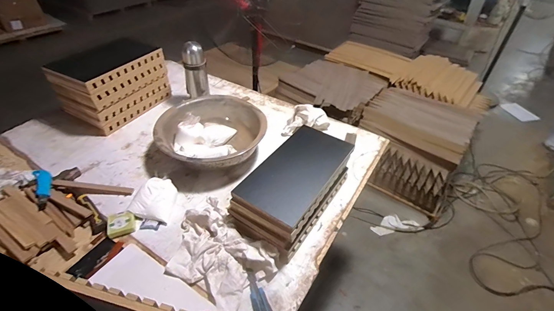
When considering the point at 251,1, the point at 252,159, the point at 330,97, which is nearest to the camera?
the point at 252,159

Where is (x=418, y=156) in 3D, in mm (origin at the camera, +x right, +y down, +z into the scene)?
(751, 3, 1557)

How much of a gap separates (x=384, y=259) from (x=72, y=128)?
1615mm

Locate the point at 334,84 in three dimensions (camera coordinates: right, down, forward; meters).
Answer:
(0.355, -0.441, 1.817)

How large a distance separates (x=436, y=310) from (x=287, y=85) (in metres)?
1.506

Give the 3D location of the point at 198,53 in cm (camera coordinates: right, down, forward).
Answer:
(-28.8, -37.6, 108.2)

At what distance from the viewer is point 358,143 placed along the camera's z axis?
1087mm

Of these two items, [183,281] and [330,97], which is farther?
[330,97]

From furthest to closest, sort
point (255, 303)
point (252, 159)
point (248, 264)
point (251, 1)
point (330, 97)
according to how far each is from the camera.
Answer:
point (330, 97) > point (251, 1) > point (252, 159) > point (248, 264) > point (255, 303)

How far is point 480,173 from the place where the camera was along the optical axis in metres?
2.069

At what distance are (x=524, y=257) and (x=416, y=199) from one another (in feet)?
2.151

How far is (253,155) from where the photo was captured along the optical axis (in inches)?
40.10

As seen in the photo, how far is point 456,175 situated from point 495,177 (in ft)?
0.826

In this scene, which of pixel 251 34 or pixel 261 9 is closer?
pixel 261 9

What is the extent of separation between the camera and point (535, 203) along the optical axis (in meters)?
1.830

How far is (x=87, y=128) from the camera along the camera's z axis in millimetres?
1063

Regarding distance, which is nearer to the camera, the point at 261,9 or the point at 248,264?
the point at 248,264

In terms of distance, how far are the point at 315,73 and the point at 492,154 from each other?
1571 millimetres

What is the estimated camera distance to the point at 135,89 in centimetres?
109.5

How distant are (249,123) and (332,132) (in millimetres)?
318

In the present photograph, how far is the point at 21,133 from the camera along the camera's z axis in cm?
103.8

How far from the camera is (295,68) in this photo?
1983mm

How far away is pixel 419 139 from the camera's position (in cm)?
157.1
